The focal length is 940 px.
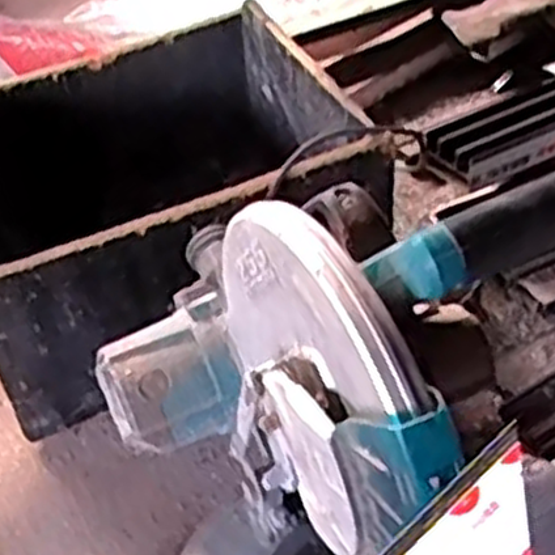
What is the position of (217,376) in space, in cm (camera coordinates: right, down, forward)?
(-4.5, 7.5, 71.5)

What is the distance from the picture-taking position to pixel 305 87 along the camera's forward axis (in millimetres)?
1019

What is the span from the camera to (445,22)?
53.86 inches

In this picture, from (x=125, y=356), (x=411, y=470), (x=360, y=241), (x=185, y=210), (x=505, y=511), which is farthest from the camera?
(x=185, y=210)

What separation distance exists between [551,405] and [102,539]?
0.453 m

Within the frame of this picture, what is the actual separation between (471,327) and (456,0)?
93.3 cm

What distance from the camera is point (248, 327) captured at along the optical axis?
2.179 ft

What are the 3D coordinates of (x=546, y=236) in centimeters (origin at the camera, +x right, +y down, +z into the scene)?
(14.1, -2.2, 49.9)

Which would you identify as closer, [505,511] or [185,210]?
[505,511]

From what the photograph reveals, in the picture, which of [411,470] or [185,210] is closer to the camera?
[411,470]

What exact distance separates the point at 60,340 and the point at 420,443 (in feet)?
1.660

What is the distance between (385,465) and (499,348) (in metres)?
0.590

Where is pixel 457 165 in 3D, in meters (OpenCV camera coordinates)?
(0.200, -0.124, 1.057)

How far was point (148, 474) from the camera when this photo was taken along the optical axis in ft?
3.047

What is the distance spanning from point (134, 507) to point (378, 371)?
0.500 m

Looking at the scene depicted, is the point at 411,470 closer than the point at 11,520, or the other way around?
the point at 411,470

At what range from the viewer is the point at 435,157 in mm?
1079

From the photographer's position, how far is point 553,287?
105.1 cm

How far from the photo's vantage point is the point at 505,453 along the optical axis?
263mm

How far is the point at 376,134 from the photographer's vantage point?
0.909 meters

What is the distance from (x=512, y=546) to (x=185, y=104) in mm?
963

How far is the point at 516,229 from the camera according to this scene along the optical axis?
0.494 meters

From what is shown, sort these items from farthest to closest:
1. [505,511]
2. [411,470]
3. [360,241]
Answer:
1. [360,241]
2. [411,470]
3. [505,511]
